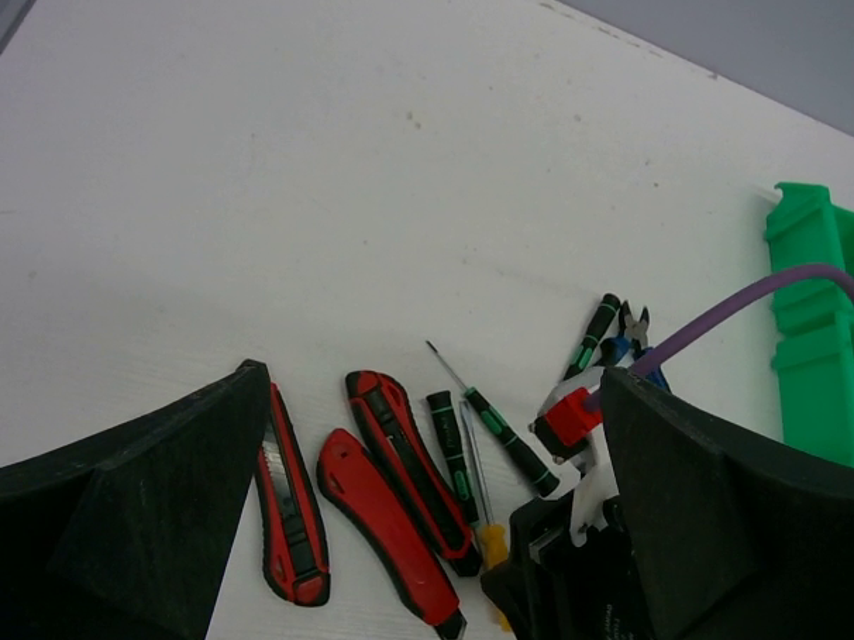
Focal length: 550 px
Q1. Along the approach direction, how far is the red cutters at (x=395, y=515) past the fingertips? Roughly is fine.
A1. Something like 4cm.

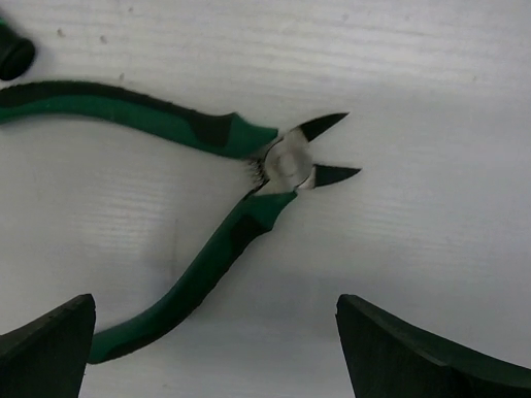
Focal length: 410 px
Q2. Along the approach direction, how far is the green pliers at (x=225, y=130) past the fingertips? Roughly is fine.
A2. Something like 5cm.

